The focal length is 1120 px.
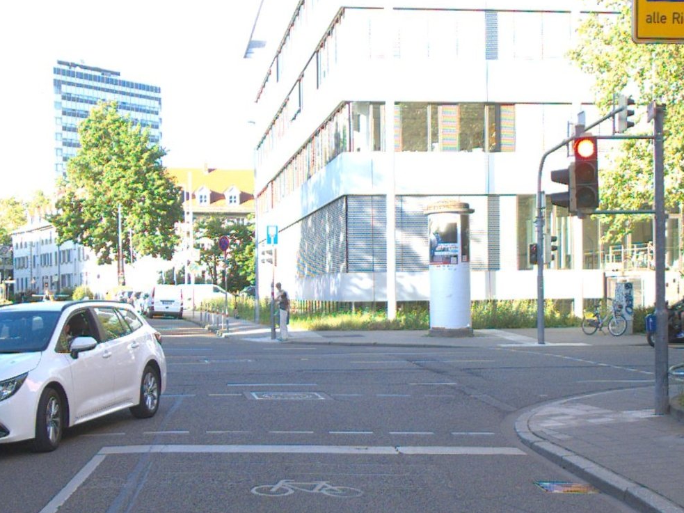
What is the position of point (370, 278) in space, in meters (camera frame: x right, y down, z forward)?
(1.18, 0.89, 47.15)

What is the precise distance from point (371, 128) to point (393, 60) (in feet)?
15.4

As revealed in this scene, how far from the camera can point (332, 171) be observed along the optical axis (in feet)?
165

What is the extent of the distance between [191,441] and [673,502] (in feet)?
17.0

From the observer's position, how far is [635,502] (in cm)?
878

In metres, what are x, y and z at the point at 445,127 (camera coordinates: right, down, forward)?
(4.40, -5.24, 48.08)

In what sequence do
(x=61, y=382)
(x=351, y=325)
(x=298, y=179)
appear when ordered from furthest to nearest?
(x=298, y=179) > (x=351, y=325) > (x=61, y=382)

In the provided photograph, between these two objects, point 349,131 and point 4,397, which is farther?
point 349,131

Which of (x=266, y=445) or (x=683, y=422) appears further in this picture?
(x=683, y=422)

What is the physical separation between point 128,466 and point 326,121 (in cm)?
4358

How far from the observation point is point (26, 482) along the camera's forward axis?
926 cm

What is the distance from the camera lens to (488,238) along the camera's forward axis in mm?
48079

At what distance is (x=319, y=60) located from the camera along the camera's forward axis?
2197 inches

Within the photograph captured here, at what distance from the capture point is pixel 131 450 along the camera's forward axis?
11.0 meters

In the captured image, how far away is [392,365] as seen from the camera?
22.7 metres

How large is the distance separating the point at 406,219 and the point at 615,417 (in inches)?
1355

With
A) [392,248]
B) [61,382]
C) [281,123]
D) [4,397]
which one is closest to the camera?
[4,397]

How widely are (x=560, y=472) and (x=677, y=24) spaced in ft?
14.6

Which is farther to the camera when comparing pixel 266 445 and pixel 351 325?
pixel 351 325

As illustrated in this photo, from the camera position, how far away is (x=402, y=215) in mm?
47569

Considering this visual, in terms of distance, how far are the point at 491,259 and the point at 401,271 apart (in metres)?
3.93

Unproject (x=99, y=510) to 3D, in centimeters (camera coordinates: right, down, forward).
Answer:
(-174, 174, 796)

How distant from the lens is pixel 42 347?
11.6 m
